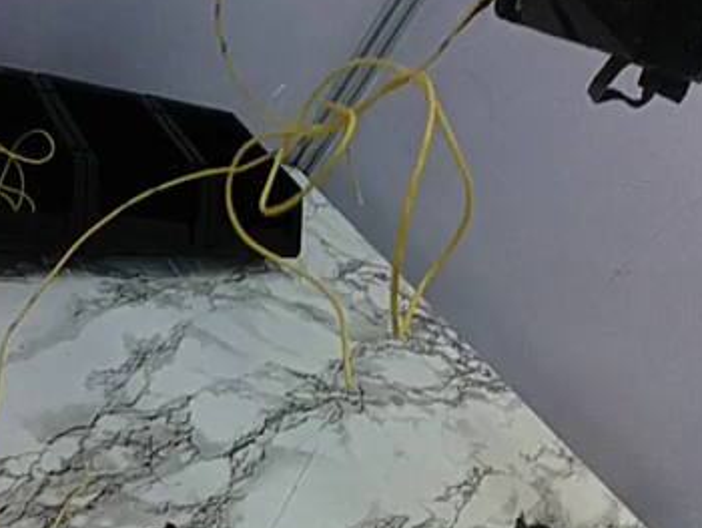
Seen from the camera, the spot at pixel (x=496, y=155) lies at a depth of 821mm.
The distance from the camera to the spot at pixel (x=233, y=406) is 479mm.
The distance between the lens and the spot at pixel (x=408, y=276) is 898mm.
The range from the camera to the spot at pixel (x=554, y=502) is 603mm.
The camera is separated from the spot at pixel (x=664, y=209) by 698mm.
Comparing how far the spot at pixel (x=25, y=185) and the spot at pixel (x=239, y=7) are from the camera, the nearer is the spot at pixel (x=25, y=185).
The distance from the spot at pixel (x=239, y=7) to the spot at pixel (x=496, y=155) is 359mm.
